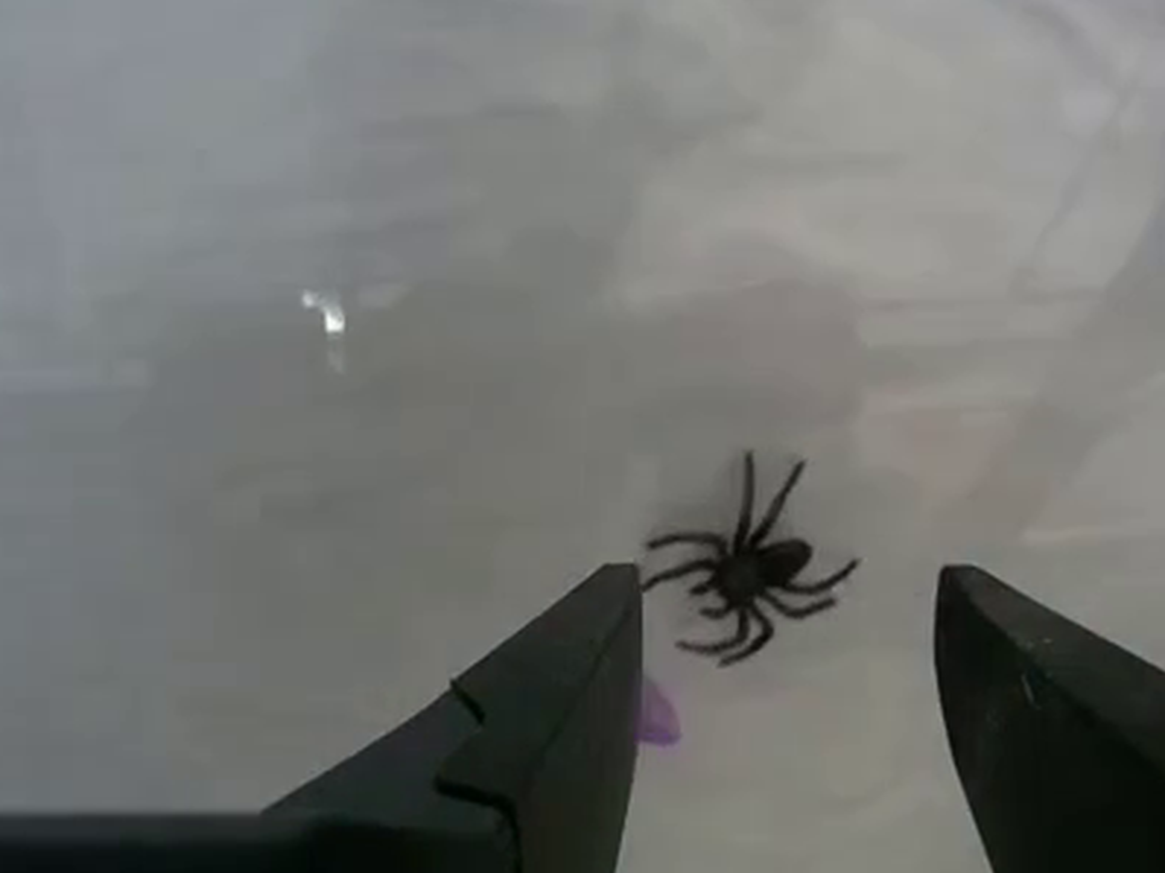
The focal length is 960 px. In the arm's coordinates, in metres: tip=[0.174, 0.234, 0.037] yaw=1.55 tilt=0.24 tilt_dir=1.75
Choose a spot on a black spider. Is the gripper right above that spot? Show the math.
Black spider: at (748, 570)
Going straight down, the gripper lands at: (730, 507)
Error right in the picture: about 0.003 m
Error up in the picture: about -0.011 m
Picture right, in the arm's axes = (cos(yaw), sin(yaw)) = (cos(1.55), sin(1.55)) = (0.021, 1.000)
Picture up, in the arm's axes = (-sin(yaw), cos(yaw)) = (-1.000, 0.021)
Move = error right * picture right + error up * picture up = 0.003 * (0.021, 1.000) + (-0.011) * (-1.000, 0.021) = (0.011, 0.003) m
New position = tip + move = (0.174, 0.234) + (0.011, 0.003) = (0.185, 0.237) m
Distance to move = sqrt(0.011^2 + 0.003^2) = 0.011 m
Lined up (within 0.02 m)? 0.011 < 0.02, so yes
